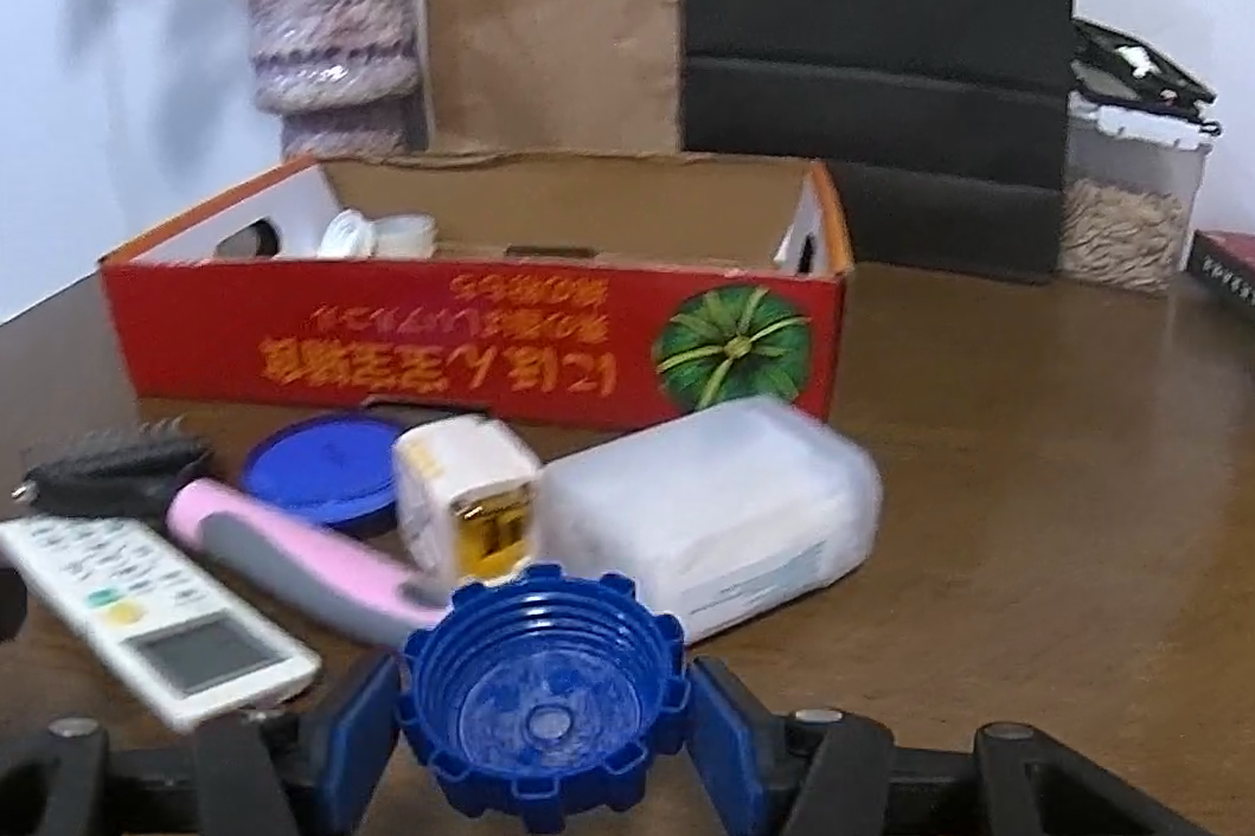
[request] Estimate the distance from the camera to the brown wooden table seen at (1074, 558). In metres, please. Answer in JSON.
[reply] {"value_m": 0.265}
[request] Estimate the blue ribbed cap seen at (543, 700)'s real width, not how big it looks in the image. In metres, please. Answer in JSON.
[reply] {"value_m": 0.046}
[request] Need depth of the blue ribbed cap seen at (543, 700) from the camera. In metres, please. Answer in JSON.
[reply] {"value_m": 0.142}
